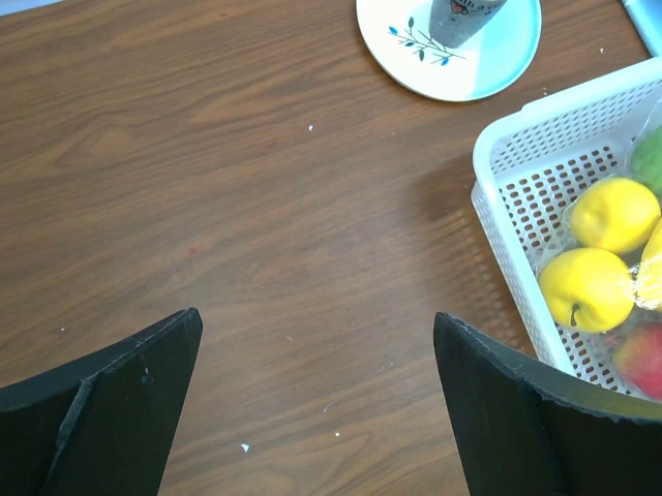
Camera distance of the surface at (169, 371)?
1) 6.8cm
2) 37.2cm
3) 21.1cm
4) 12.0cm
4)

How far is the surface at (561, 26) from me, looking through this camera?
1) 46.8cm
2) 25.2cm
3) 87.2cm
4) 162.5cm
1)

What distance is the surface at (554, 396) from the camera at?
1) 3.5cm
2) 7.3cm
2)

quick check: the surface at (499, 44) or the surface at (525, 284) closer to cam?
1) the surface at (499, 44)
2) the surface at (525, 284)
2)

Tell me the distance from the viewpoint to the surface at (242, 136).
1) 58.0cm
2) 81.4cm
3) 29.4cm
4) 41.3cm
4)

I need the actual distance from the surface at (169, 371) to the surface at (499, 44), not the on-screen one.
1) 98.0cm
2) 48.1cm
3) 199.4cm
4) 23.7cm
2)

